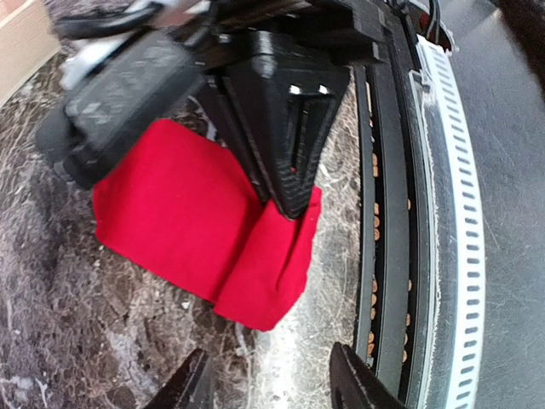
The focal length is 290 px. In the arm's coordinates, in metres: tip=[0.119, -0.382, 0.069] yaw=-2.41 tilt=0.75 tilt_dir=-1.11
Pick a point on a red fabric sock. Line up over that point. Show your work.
Red fabric sock: at (179, 209)
Where the gripper would land: (243, 335)
Gap right in the picture ≈ -0.035 m
Gap up in the picture ≈ 0.065 m
Picture right, in the arm's axes = (cos(yaw), sin(yaw)) = (cos(-2.41), sin(-2.41)) = (-0.744, -0.668)
Picture up, in the arm's axes = (-sin(yaw), cos(yaw)) = (0.668, -0.744)
Move = gap right × picture right + gap up × picture up = -0.035 × (-0.744, -0.668) + 0.065 × (0.668, -0.744) = (0.069, -0.025) m
Target = tip + move = (0.119, -0.382) + (0.069, -0.025) = (0.188, -0.407) m
Distance to move = √(0.069² + (-0.025)²) = 0.073 m
Lined up before the move (within 0.02 m)? 0.073 ≥ 0.02, so no
